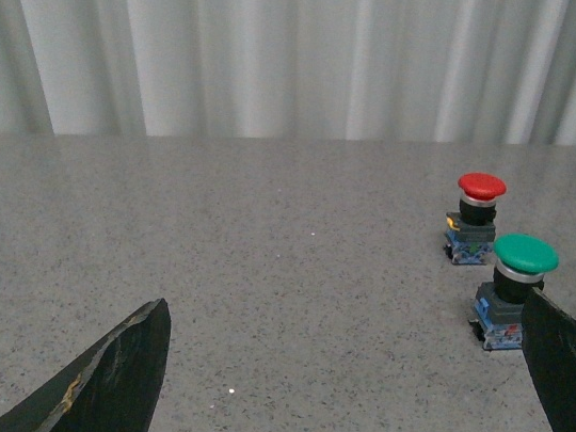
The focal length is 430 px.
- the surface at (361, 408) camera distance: 248 mm
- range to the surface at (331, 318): 315 mm
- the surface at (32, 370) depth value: 274 mm
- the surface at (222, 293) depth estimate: 341 mm
